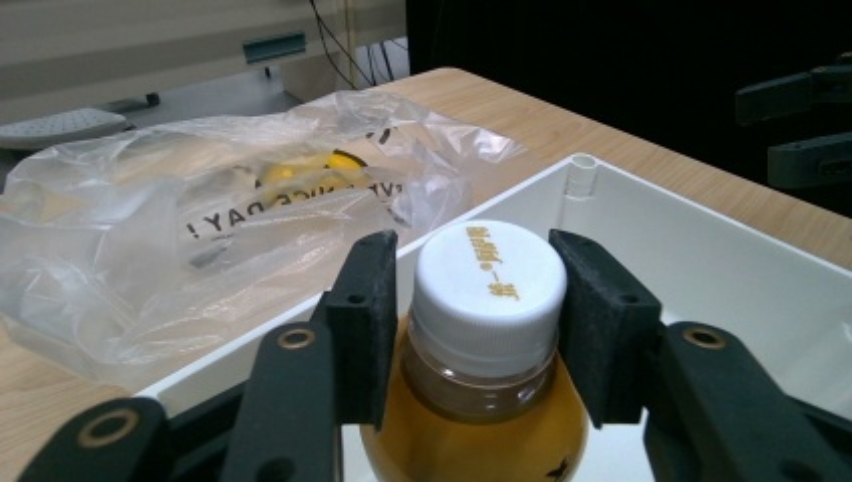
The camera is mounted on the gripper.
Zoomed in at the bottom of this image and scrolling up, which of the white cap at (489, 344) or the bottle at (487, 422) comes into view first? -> the bottle
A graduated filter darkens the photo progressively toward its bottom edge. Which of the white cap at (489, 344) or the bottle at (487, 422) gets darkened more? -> the bottle
